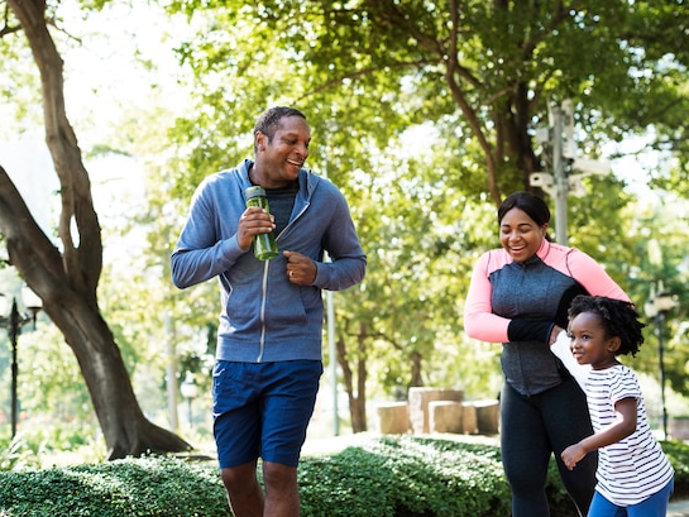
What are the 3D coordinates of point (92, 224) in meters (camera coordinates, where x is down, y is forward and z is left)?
(-0.40, 13.40, 2.97)

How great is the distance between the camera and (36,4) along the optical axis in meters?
13.2

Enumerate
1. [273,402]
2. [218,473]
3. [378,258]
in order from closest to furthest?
[273,402] < [218,473] < [378,258]

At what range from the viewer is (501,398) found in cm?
545

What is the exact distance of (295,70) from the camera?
1736cm

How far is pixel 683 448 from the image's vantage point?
16097 millimetres

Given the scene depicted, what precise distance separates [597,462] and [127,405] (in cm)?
845

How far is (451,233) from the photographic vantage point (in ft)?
90.4

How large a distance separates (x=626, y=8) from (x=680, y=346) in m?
31.7

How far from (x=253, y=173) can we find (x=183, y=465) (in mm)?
3305

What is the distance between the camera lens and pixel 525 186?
1757 cm

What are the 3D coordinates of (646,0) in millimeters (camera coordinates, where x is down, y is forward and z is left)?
(-3561, 15552, -4171)

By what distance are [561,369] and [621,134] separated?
16.0 m

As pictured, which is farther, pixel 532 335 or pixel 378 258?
pixel 378 258

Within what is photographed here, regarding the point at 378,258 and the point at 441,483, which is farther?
the point at 378,258

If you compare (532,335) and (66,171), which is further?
(66,171)

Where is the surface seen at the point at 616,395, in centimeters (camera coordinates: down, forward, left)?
(56, 465, -112)

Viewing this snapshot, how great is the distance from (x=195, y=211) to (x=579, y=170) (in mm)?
10768

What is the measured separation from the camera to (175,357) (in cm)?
3668

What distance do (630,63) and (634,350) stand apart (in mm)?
12717

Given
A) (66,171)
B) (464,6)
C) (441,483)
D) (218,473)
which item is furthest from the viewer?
(464,6)

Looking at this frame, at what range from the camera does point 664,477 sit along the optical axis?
467cm

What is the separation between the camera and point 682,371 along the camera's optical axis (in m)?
46.8
